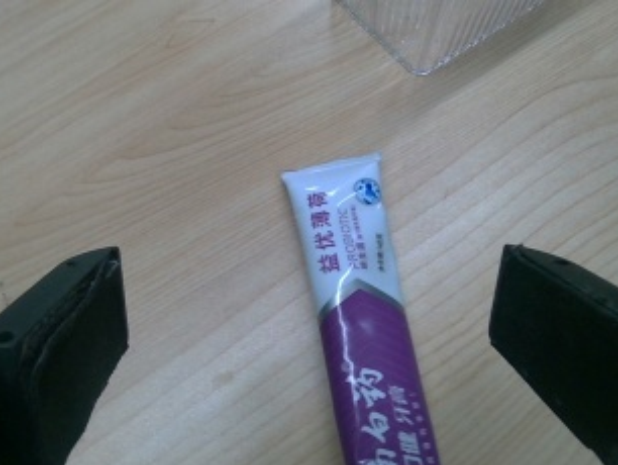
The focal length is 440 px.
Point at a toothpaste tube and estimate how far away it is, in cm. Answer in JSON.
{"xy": [336, 195], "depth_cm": 18.9}
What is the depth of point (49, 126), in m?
0.242
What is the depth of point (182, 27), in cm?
25.5
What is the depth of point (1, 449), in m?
0.064
